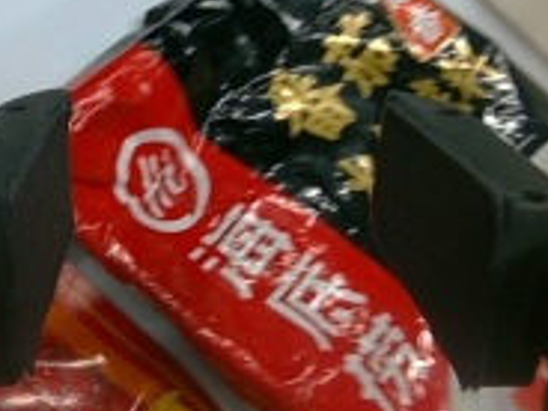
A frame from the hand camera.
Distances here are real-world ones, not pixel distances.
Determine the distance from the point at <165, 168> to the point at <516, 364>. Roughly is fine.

3 in.

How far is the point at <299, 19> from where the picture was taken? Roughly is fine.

7 in.

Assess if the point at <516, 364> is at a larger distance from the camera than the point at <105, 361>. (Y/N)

N.

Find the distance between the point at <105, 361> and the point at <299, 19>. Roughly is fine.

4 in.

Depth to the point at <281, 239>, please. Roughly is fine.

6 in.

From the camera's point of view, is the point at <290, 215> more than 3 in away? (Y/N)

Y.

